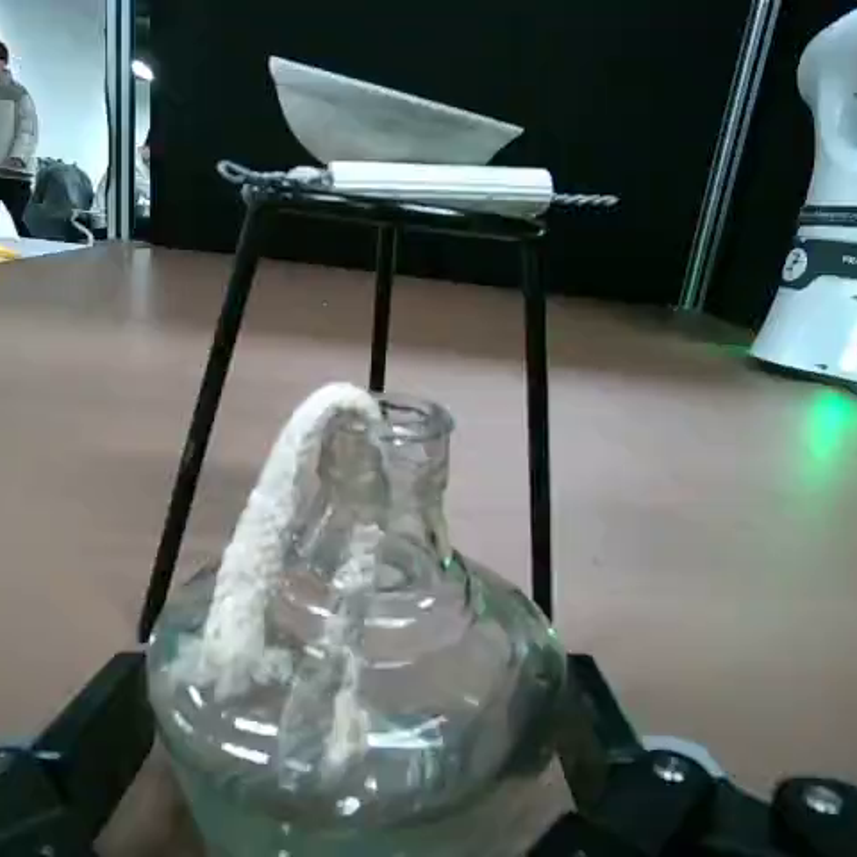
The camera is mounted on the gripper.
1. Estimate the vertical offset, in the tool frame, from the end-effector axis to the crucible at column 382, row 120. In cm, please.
Up: 12.4 cm
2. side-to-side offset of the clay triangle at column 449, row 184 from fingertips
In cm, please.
Right: 2.0 cm
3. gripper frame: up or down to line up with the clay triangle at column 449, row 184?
Up
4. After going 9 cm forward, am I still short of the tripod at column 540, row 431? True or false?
False
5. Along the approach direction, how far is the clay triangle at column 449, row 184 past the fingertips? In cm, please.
~1.6 cm
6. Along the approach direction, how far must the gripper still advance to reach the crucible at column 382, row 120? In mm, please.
~22 mm
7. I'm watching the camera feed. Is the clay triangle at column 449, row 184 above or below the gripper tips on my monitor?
Above
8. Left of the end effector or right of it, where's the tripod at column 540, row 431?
Right
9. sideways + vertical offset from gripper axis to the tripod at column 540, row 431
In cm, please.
Right: 4.7 cm, then up: 4.8 cm
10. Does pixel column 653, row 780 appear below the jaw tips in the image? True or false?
True
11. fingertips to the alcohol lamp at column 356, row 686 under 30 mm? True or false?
False
